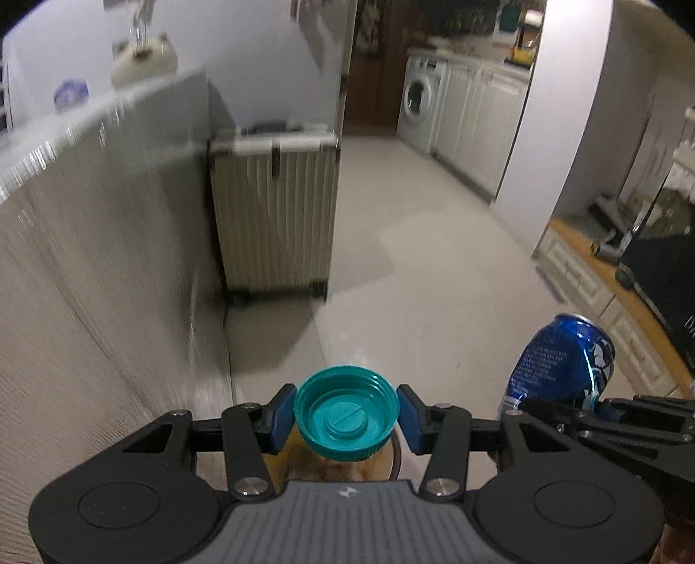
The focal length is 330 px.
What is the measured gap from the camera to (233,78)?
0.70m

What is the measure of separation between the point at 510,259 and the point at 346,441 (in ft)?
5.14

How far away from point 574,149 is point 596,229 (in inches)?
17.09

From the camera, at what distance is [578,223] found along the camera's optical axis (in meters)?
1.27

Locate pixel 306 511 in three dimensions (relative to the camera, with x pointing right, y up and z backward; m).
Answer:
(-0.008, -0.037, -0.053)

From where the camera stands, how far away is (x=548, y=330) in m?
0.17

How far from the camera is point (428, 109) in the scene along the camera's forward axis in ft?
6.90

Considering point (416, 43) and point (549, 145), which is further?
point (416, 43)

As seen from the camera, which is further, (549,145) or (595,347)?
(549,145)

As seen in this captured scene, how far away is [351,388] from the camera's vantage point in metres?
0.15

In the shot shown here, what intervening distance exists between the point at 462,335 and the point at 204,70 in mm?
1156

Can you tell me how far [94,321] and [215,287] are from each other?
692 mm

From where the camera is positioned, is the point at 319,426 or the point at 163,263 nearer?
the point at 319,426

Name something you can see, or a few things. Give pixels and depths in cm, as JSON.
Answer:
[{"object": "washing machine", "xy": [417, 106], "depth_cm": 224.6}, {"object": "ribbed beige suitcase", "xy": [276, 217], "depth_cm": 85.5}, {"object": "glossy pale tiled floor", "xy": [435, 243], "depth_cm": 143.8}]

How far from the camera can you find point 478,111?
1.62 m

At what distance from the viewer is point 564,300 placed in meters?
1.26

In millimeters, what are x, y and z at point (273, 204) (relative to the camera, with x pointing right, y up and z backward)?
(-198, 302, -822)

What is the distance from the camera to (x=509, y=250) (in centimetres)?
148.8
